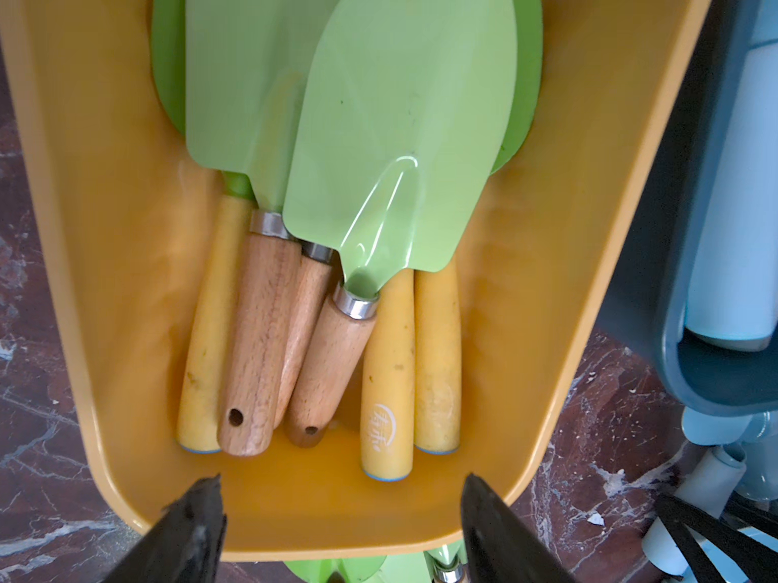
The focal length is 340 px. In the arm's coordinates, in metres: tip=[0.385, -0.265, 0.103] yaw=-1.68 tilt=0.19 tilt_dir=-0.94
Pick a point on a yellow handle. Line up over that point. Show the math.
Yellow handle: pixel (386, 374)
Spot straight below the gripper: (321, 380)
Error right in the image ≈ 0.028 m
Error up in the image ≈ 0.003 m
Image right, in the arm's axes = (cos(yaw), sin(yaw)) = (cos(-1.68), sin(-1.68)) = (-0.109, -0.994)
Image up, in the arm's axes = (-sin(yaw), cos(yaw)) = (0.994, -0.109)
Move = error right * image right + error up * image up = 0.028 * (-0.109, -0.994) + 0.003 * (0.994, -0.109) = (0.000, -0.028) m
Goal = tip + move = (0.385, -0.265) + (0.000, -0.028) = (0.385, -0.293) m
Length of the move = sqrt(0.000^2 + (-0.028)^2) = 0.028 m
Lined up before the move (within 0.02 m)? 0.028 >= 0.02, so no
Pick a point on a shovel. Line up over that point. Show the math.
Shovel: pixel (413, 68)
Spot straight below the gripper: (321, 380)
Error right in the image ≈ 0.031 m
Error up in the image ≈ 0.108 m
Image right, in the arm's axes = (cos(yaw), sin(yaw)) = (cos(-1.68), sin(-1.68)) = (-0.109, -0.994)
Image up, in the arm's axes = (-sin(yaw), cos(yaw)) = (0.994, -0.109)
Move = error right * image right + error up * image up = 0.031 * (-0.109, -0.994) + 0.108 * (0.994, -0.109) = (0.104, -0.043) m
Goal = tip + move = (0.385, -0.265) + (0.104, -0.043) = (0.489, -0.308) m
Length of the move = sqrt(0.104^2 + (-0.043)^2) = 0.113 m
Lined up before the move (within 0.02 m)? 0.113 >= 0.02, so no
